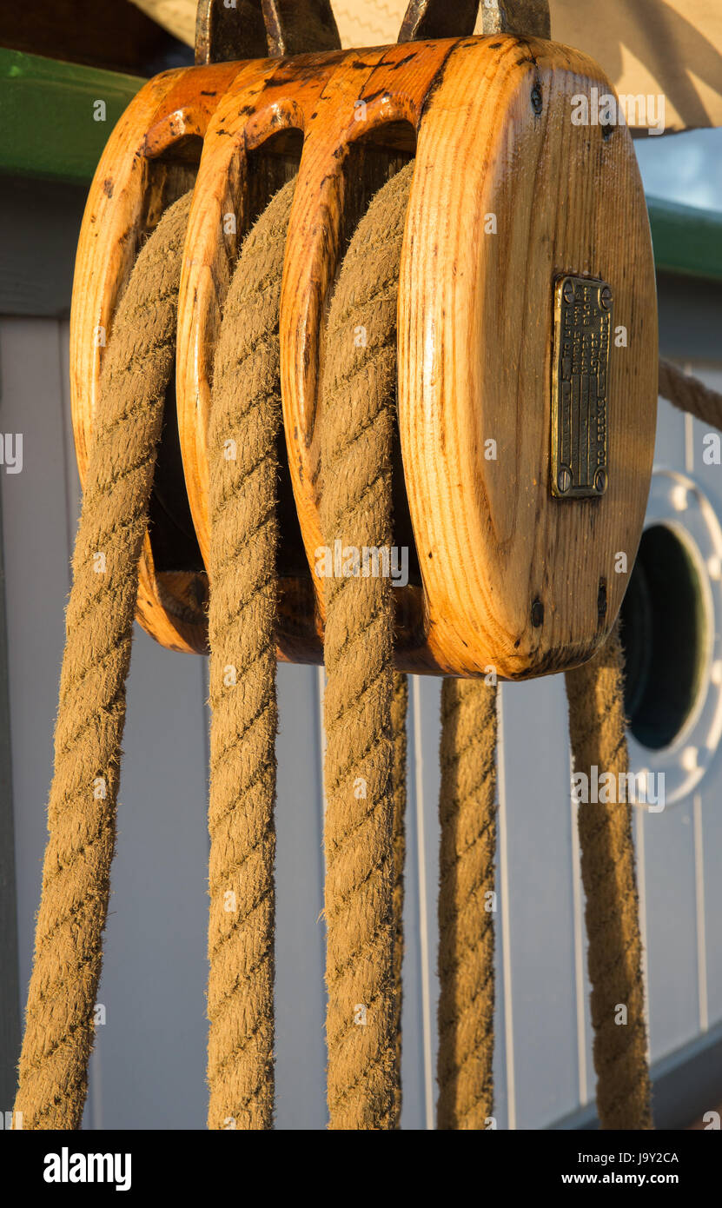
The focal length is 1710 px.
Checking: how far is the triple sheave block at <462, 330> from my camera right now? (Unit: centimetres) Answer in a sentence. The depth of the triple sheave block at <462, 330> is 59.9 cm.
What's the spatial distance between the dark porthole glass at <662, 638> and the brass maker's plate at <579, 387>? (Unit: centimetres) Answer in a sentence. The segment joining the dark porthole glass at <662, 638> and the brass maker's plate at <579, 387> has a length of 107.1 cm.
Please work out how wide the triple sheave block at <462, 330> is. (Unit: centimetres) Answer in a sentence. The span of the triple sheave block at <462, 330> from edge to edge is 23.2 cm.
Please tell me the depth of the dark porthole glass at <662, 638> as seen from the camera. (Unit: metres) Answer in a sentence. The z-distance from the camera to the dark porthole glass at <662, 638> is 1.693 m.
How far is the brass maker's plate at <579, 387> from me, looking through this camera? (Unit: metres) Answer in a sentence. From the viewpoint of this photo, the brass maker's plate at <579, 387> is 0.650 m away.
